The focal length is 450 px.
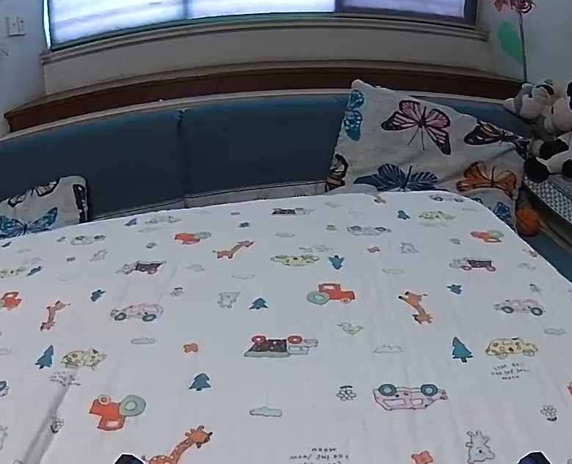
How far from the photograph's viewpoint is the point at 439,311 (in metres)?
0.396

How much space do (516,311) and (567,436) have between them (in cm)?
15.7

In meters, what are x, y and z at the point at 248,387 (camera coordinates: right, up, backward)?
(-0.029, -0.113, -0.318)

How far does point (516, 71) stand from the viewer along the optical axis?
5.440ft

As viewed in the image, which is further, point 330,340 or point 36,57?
point 36,57

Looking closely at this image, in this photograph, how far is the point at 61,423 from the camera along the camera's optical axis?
289 mm

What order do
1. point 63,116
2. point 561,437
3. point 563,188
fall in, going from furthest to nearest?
point 63,116 → point 563,188 → point 561,437

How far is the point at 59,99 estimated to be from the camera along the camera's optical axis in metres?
1.533

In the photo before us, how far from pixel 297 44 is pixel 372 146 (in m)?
0.913

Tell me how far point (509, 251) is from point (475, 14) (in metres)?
1.997

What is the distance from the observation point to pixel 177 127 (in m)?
1.330

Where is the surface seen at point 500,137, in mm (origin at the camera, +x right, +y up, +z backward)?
(659, 327, -1301)

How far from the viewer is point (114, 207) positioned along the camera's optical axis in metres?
1.362

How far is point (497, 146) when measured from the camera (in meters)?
1.286

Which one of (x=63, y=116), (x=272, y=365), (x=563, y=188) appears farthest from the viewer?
(x=63, y=116)

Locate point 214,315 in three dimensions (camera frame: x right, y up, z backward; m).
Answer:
(-0.066, -0.075, -0.405)

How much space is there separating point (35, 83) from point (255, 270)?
73.16 inches

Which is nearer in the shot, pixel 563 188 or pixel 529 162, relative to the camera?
pixel 563 188

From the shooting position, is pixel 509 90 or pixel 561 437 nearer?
pixel 561 437

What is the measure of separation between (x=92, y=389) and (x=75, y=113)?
1.508m

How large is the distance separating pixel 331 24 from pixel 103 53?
3.338 ft

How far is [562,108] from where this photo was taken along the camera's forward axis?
4.018ft

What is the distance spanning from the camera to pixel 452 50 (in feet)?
6.453
